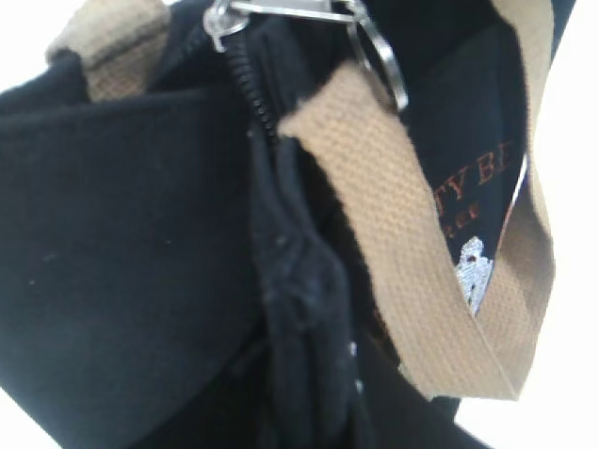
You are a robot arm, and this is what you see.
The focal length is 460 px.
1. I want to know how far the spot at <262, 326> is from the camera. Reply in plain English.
Close to 10.1cm.
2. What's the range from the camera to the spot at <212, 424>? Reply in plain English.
Roughly 6.7cm.
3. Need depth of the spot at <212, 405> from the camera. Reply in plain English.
Approximately 7.3cm.
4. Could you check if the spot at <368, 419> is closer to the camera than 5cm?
nope
